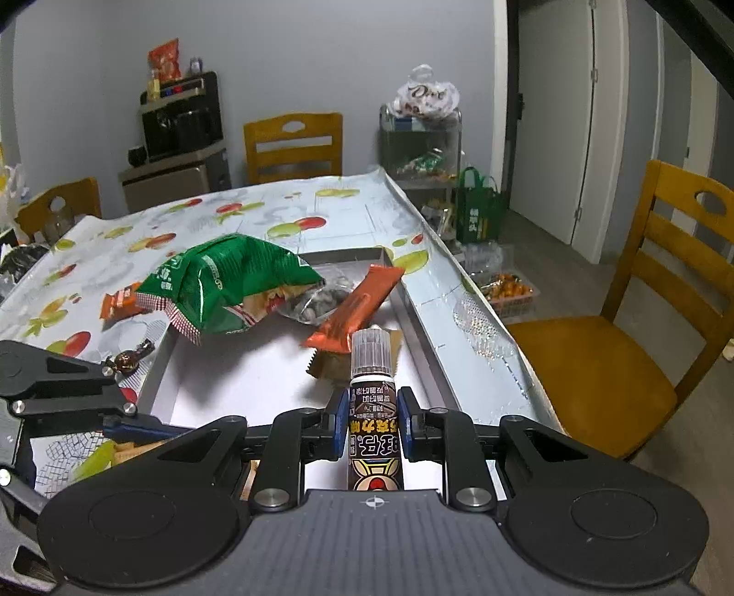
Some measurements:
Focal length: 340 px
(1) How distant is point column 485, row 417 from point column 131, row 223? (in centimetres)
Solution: About 81.4 centimetres.
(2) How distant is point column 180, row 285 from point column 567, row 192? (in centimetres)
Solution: About 257.1 centimetres.
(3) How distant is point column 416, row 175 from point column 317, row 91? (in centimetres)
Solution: About 60.0 centimetres.
